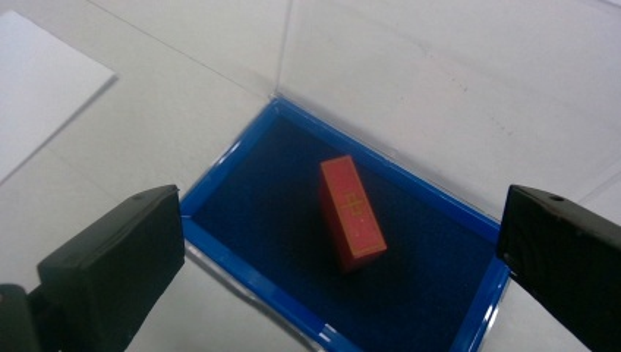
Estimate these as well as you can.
Question: Would you say the spot at pixel <363, 82> lies more than 30 centimeters from where the camera is? Reply YES or NO.
Answer: NO

Question: What's farther from the viewpoint: the spot at pixel <460, 135> or the red block at <352, 214>?
Answer: spot at pixel <460, 135>

Question: Estimate depth: the spot at pixel <513, 235>. Give it in centimeters. Just the number.
Answer: 8.5

Question: How far back from the lens is the spot at pixel <339, 57>? Give it in centimeters. Just the number.
Answer: 19.4

Question: Straight-line distance, the red block at <352, 214> to the spot at pixel <441, 184>? Give it in centimeters. Just the number.
Answer: 8.5

Question: At what distance from the camera does the spot at pixel <441, 184> appear? Give it in centimeters. Just the number.
Answer: 16.2

Question: How long would a straight line from the spot at pixel <363, 82> to the spot at pixel <513, 235> be? Give it in centimeters. Just the number.
Answer: 12.6

